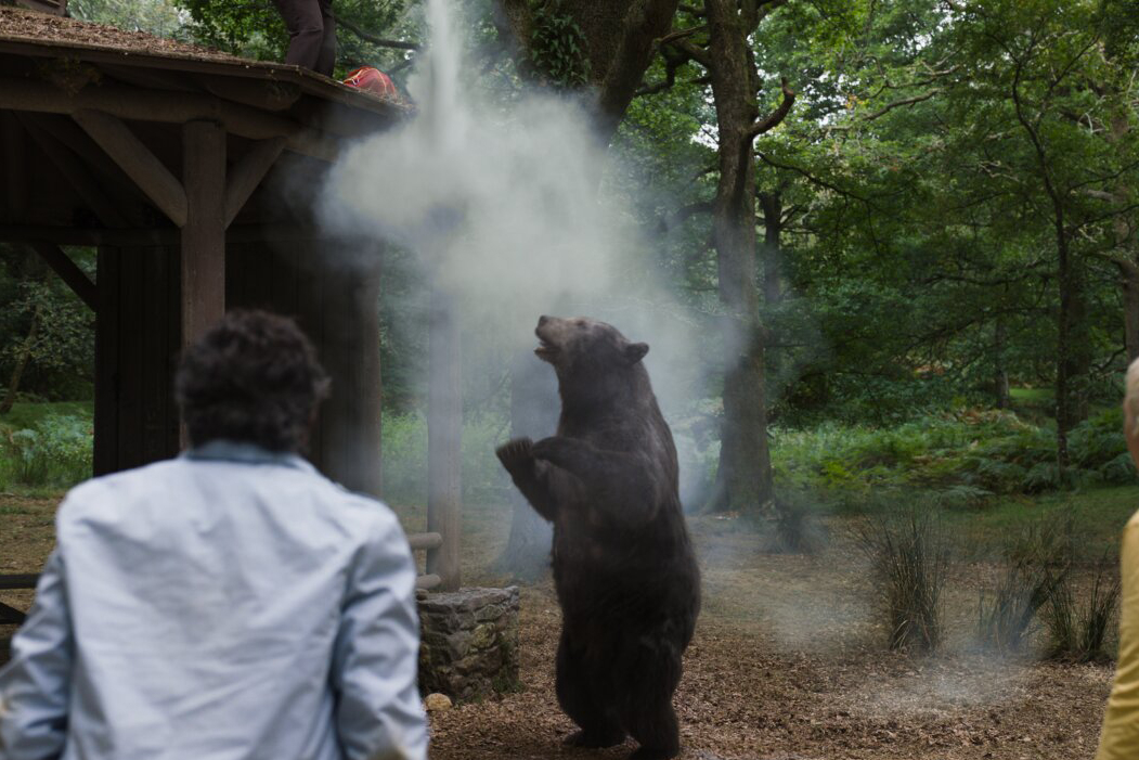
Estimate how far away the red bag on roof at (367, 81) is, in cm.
674.6
